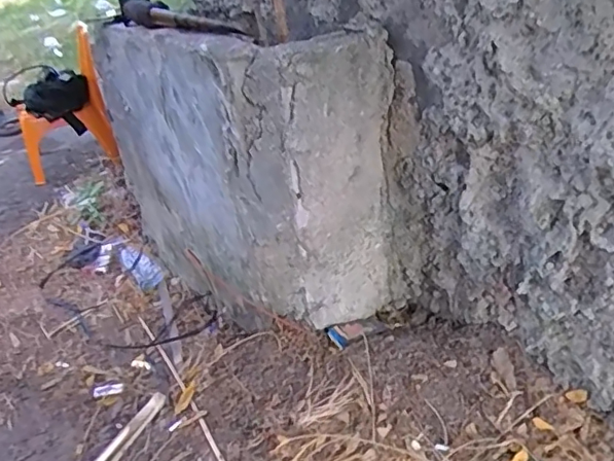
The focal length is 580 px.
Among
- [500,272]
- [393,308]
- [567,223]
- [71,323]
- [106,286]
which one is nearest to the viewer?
[567,223]

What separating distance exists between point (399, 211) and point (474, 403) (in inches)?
14.34

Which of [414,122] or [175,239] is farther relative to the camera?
[175,239]

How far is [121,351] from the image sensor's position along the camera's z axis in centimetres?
125.0

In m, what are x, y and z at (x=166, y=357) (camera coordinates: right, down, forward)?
(-0.293, 0.264, 1.199)

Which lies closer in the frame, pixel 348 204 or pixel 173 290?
pixel 348 204

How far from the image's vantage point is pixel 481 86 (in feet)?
2.775

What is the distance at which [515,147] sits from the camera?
854 millimetres

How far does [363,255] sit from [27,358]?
2.577 feet

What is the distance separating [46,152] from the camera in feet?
6.746

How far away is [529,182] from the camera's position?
2.821ft

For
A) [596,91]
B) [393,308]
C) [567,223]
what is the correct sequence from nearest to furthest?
[596,91] < [567,223] < [393,308]

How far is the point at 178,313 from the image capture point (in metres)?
1.316

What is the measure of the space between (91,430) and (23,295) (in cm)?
55.8

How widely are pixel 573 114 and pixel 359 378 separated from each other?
53.6 cm

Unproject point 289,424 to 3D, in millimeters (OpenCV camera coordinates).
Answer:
(-29, 325, 970)

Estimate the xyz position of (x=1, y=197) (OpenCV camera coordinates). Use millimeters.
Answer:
(-950, -104, 1794)

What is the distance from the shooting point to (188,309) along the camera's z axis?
1319 mm

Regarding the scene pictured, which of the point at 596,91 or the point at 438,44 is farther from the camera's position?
the point at 438,44

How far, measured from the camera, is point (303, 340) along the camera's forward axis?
3.502ft

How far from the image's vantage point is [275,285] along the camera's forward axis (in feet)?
3.461

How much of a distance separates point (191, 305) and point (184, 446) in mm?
387

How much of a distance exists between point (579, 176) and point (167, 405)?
0.801m
